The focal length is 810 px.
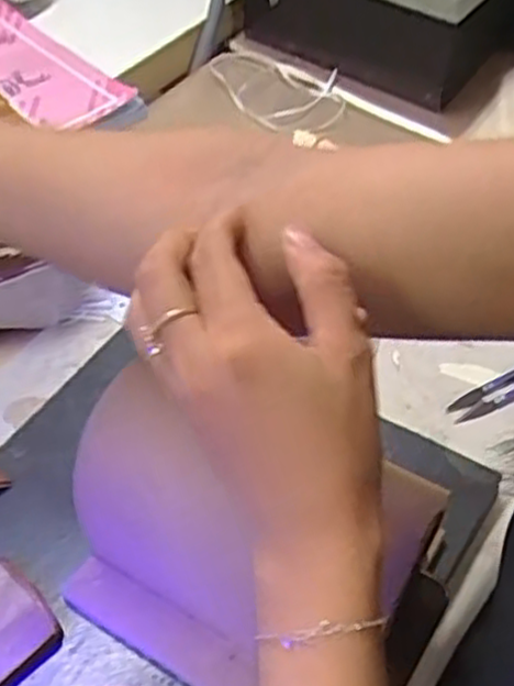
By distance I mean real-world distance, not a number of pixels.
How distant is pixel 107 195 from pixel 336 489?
17.8cm

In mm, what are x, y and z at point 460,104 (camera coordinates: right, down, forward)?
(213, -243, 884)

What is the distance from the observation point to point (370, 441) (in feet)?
0.960

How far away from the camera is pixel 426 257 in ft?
1.030

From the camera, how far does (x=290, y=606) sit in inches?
11.42

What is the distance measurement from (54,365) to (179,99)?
1.240 ft

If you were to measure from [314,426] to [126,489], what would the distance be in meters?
0.190

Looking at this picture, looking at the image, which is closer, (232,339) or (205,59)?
(232,339)

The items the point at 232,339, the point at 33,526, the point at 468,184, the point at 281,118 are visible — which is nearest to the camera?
the point at 232,339

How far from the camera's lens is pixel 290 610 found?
290 mm

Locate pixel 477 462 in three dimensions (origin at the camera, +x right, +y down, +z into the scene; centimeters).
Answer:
(15.5, 8.3, 55.7)

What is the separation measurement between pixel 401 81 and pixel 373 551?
0.661m

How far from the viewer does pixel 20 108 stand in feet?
2.642

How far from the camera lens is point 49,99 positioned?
2.633 ft

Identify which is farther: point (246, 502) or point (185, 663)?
point (185, 663)

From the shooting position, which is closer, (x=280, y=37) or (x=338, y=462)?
(x=338, y=462)

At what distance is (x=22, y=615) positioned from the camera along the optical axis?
1.534ft

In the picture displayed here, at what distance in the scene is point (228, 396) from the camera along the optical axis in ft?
0.934

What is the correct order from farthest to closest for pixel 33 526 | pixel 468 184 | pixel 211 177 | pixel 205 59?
1. pixel 205 59
2. pixel 33 526
3. pixel 211 177
4. pixel 468 184

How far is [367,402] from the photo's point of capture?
0.965 ft

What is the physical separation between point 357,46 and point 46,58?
1.000ft

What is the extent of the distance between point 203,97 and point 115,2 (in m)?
0.189

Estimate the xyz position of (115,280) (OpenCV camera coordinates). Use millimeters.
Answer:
(-66, -27, 395)
